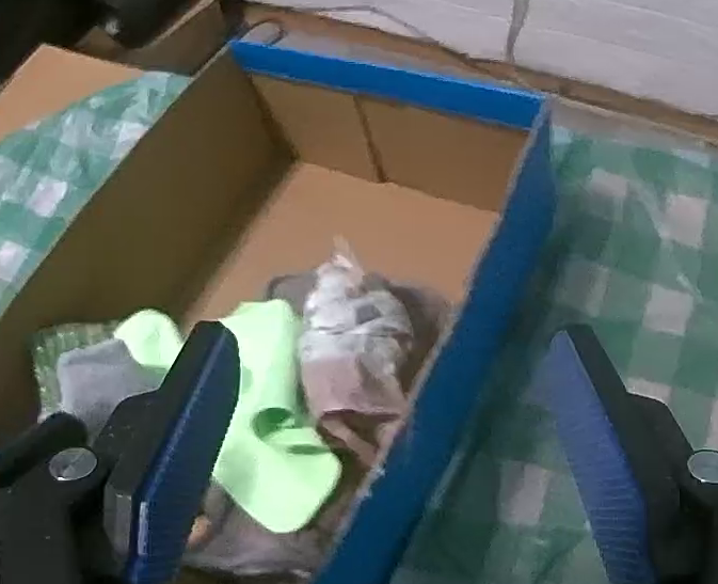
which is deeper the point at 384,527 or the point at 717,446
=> point at 717,446
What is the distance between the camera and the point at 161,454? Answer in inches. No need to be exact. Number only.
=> 3
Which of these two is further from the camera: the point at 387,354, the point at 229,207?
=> point at 229,207
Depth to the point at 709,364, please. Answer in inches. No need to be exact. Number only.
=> 14
